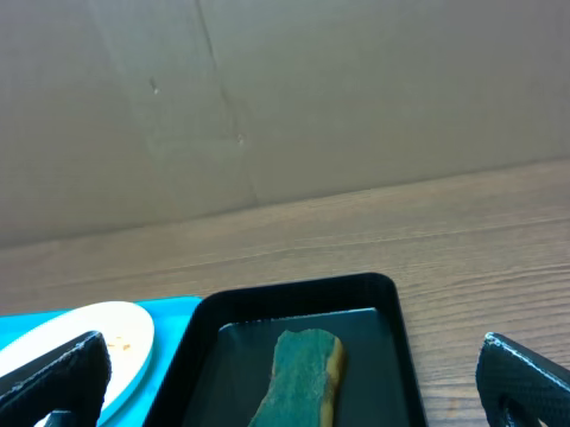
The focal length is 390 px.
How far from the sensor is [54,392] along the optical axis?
0.075 m

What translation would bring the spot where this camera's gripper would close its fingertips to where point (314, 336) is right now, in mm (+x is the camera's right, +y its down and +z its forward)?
(22, 65, 216)

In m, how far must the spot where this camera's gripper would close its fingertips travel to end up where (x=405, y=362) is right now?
0.216

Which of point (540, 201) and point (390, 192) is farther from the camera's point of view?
point (390, 192)

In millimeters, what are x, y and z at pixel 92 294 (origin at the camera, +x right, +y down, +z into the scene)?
(-260, 110, 522)

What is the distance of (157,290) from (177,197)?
0.710ft

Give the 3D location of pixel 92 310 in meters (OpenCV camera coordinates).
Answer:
(-0.215, 0.108, 0.432)

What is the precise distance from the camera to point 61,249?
693 millimetres

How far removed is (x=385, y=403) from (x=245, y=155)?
17.29 inches

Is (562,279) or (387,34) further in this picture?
(387,34)

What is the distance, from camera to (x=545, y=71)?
0.515 metres

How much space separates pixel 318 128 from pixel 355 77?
0.091 meters

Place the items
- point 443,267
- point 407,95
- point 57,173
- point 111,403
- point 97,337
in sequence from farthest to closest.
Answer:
point 57,173 > point 407,95 > point 443,267 > point 111,403 > point 97,337

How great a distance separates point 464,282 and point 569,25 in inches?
15.09

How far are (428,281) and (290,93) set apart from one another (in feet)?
1.098

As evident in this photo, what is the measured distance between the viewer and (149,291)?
497mm

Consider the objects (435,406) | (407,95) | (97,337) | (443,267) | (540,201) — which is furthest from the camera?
(407,95)

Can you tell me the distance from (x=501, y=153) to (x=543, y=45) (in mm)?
152

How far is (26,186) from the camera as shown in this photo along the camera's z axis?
69.9 centimetres

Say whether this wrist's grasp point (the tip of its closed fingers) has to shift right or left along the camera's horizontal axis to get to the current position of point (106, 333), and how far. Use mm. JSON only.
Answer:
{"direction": "left", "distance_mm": 186}

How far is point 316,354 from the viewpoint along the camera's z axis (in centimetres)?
29.6

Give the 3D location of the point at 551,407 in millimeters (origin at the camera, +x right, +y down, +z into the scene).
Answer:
(48, 35, 68)

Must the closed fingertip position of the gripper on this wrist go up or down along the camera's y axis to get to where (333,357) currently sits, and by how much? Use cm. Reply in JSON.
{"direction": "down", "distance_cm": 7.6}

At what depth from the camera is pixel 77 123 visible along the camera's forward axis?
62.5 centimetres

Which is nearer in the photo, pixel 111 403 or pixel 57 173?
pixel 111 403

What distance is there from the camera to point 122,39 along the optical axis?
553 millimetres

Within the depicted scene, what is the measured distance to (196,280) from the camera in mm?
494
